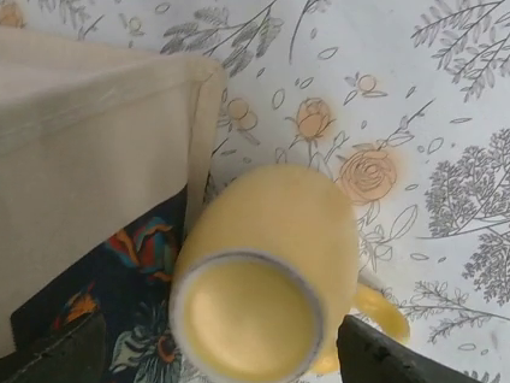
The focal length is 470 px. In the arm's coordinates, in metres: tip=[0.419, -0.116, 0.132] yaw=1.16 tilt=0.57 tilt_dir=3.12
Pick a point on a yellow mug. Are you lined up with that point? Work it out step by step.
Yellow mug: pixel (266, 288)
Going straight down, the gripper lands at: (228, 302)
Error right in the picture ~ 0.012 m
Error up in the picture ~ 0.007 m
Picture right, in the arm's axes = (cos(yaw), sin(yaw)) = (cos(1.16), sin(1.16)) = (0.399, 0.917)
Picture up, in the arm's axes = (-sin(yaw), cos(yaw)) = (-0.917, 0.399)
Move = error right * picture right + error up * picture up = 0.012 * (0.399, 0.917) + 0.007 * (-0.917, 0.399) = (-0.002, 0.014) m
Target = tip + move = (0.419, -0.116) + (-0.002, 0.014) = (0.417, -0.102) m
Length of the move = sqrt((-0.002)**2 + 0.014**2) = 0.014 m
Lined up (within 0.02 m)? 0.014 < 0.02, so yes
